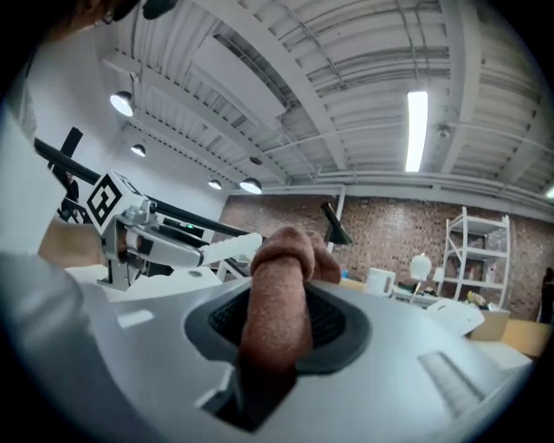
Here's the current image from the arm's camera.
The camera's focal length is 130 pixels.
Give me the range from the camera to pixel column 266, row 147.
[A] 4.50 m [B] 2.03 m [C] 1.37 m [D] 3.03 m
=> [D]
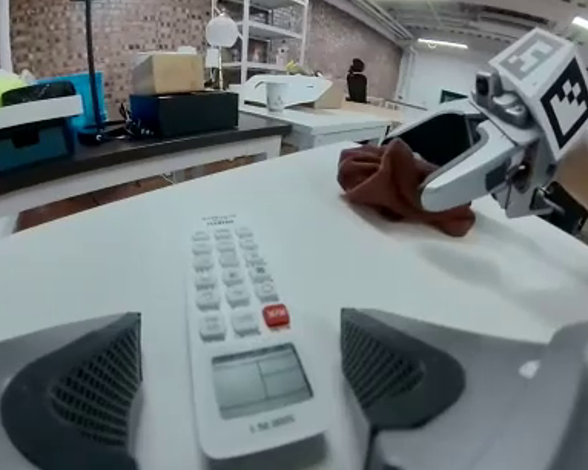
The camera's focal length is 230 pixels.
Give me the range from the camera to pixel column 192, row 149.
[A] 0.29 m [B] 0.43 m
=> [B]
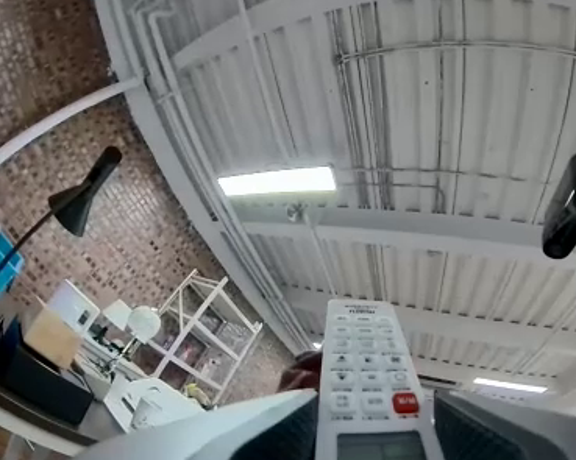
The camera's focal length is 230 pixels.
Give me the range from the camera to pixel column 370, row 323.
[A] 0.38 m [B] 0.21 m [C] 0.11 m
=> [C]
